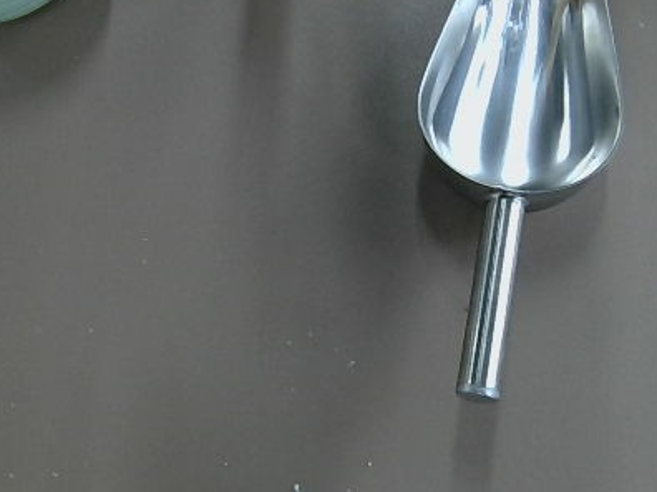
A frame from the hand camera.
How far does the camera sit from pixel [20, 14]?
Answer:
41.9 centimeters
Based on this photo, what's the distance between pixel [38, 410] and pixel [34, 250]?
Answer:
8.3 centimeters
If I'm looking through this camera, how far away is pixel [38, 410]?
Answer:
38.7 centimeters
